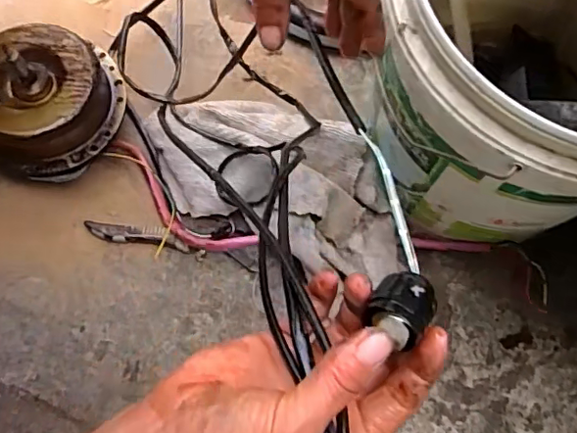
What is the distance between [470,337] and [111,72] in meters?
0.436

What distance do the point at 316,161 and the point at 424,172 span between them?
114 millimetres

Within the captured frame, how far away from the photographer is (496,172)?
0.335 meters

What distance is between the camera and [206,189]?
20.67 inches

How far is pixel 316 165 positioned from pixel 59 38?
0.871 feet

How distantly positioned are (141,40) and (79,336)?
1.033ft

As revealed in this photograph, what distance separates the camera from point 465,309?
53.8 cm

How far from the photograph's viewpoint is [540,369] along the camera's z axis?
525 millimetres

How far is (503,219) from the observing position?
453 mm

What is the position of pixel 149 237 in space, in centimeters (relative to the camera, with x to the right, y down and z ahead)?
(-13.4, 2.0, 53.1)

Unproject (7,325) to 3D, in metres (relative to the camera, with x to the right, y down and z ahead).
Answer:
(-0.261, 0.102, 0.514)

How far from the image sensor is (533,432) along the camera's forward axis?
0.507 meters

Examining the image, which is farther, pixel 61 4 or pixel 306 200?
pixel 61 4

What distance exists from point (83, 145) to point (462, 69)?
0.356 metres

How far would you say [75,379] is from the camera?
50.3 cm

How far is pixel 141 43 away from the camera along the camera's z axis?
1.963 feet

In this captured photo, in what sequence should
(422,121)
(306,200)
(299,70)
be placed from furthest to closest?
(299,70) → (306,200) → (422,121)

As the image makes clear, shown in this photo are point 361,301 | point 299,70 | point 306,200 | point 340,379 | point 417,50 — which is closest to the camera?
point 340,379

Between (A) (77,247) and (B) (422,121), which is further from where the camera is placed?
(A) (77,247)

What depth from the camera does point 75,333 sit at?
51.3 centimetres

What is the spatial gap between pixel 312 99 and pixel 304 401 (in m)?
0.430

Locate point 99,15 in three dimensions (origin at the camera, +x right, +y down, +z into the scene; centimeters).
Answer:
(-21.2, -22.6, 62.0)

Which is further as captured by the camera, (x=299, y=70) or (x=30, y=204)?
(x=299, y=70)
